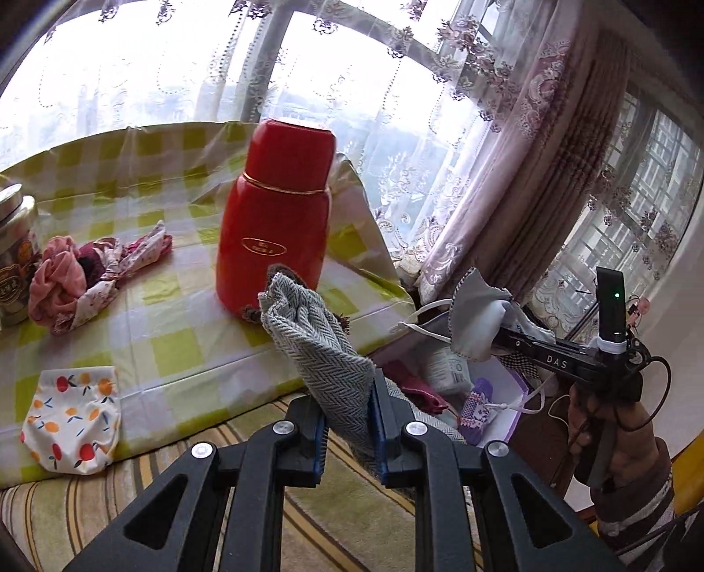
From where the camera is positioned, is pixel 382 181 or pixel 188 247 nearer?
pixel 188 247

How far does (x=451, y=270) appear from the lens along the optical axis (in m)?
1.235

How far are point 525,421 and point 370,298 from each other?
4.310 feet

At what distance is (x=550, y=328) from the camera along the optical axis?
5.234 feet

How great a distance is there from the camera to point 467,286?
0.777ft

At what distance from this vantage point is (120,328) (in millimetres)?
243

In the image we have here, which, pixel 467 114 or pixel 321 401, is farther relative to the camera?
pixel 467 114

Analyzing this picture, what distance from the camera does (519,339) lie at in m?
0.225

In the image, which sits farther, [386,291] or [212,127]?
[212,127]

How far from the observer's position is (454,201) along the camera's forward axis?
119.1 cm

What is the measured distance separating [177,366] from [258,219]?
6.97 inches

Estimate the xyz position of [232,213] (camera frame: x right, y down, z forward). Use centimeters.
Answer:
(-11.6, -9.1, 24.8)

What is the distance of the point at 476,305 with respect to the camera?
242mm

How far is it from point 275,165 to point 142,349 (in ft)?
0.799

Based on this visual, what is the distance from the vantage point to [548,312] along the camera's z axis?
63.12 inches

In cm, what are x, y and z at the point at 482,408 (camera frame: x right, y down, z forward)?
(25.6, 20.0, 44.1)

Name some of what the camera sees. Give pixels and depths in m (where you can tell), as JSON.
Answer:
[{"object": "yellow-checked plastic tablecloth", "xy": [175, 335], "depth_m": 0.270}, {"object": "red thermos", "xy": [276, 216], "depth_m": 0.242}, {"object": "herringbone pouch", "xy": [320, 343], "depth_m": 0.090}, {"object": "glass jar", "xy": [14, 259]}]

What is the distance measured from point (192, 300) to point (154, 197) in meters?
0.334
